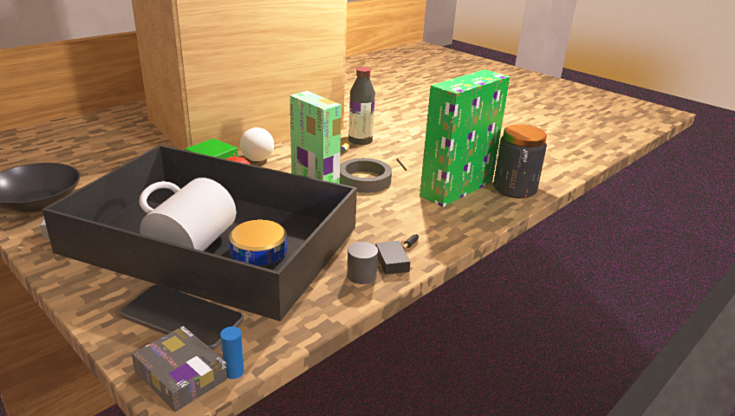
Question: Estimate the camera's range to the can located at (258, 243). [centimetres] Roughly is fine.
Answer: 86 centimeters.

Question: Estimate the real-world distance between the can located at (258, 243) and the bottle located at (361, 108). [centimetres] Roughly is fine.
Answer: 49 centimeters.

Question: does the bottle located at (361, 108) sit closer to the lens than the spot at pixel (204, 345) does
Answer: Nope.

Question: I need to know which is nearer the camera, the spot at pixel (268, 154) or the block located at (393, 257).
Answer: The block located at (393, 257).

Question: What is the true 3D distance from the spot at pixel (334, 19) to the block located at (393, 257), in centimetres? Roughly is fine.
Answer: 59 centimeters.

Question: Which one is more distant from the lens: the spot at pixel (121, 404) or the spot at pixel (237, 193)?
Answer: The spot at pixel (237, 193).

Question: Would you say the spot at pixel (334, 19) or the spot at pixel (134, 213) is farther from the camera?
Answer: The spot at pixel (334, 19).

